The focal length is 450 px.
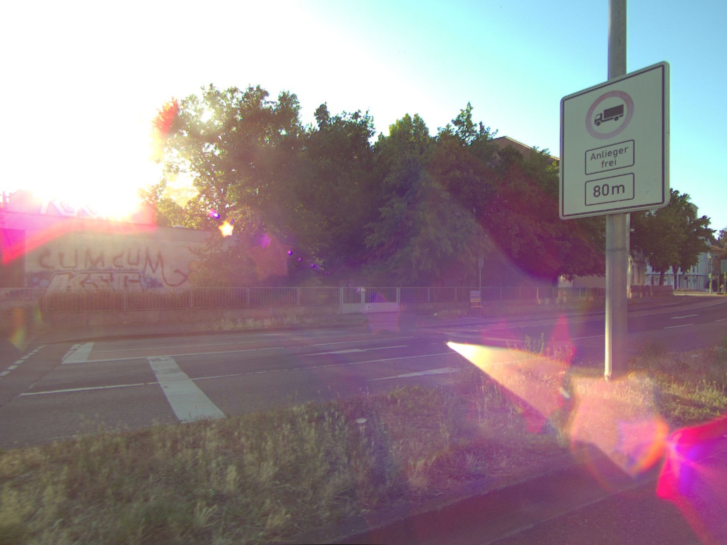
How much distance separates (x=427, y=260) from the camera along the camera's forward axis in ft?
80.6

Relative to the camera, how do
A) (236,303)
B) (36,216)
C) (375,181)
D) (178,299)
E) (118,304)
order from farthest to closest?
(375,181), (36,216), (236,303), (178,299), (118,304)

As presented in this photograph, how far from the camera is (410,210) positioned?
1034 inches

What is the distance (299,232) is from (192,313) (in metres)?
6.17

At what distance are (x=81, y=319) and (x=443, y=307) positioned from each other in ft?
51.7

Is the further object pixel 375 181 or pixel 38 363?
pixel 375 181

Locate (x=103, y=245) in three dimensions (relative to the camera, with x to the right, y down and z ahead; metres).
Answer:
(-15.30, -1.50, 25.48)

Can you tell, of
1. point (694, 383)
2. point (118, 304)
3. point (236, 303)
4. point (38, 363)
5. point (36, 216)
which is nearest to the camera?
point (694, 383)

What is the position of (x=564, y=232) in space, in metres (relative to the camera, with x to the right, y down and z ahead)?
(13.09, -2.54, 30.17)

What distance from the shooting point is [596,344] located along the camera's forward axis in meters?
10.7

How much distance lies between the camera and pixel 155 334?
13676 mm

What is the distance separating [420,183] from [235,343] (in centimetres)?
1857

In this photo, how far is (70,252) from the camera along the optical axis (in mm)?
24167

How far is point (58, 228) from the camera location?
2380 centimetres

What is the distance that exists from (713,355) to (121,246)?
91.0 ft

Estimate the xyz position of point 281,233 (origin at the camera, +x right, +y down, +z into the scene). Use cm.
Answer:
(-388, -178, 2095)

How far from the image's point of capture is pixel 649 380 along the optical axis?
575cm

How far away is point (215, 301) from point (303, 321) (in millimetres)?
4328

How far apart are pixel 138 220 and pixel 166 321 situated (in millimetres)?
13652

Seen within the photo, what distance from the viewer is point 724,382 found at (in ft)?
18.8

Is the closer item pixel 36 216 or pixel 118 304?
pixel 118 304

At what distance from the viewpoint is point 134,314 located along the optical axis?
16.3m

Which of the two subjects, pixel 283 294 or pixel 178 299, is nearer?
pixel 178 299
